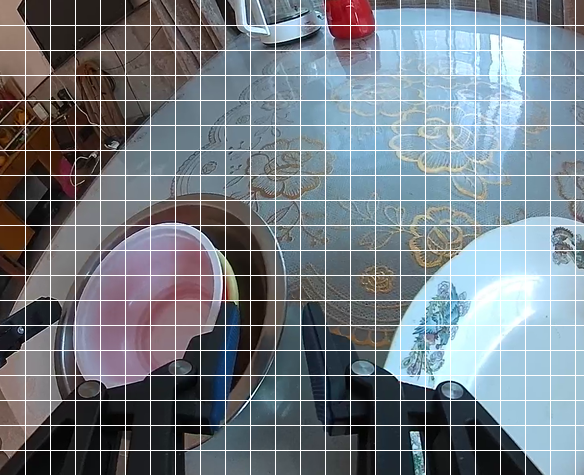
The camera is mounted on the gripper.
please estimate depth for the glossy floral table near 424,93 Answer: Roughly 0.296 metres
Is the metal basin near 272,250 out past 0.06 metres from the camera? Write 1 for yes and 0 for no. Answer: 1
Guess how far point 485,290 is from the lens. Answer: Roughly 0.120 metres
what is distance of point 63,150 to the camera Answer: Roughly 1.783 metres
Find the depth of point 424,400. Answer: Roughly 0.069 metres
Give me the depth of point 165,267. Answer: Roughly 0.194 metres
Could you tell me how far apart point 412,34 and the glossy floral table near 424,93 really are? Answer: Roughly 0.244 metres
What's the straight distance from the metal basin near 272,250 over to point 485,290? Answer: Roughly 0.109 metres
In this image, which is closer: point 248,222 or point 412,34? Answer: Point 248,222
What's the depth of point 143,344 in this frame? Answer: Roughly 0.178 metres
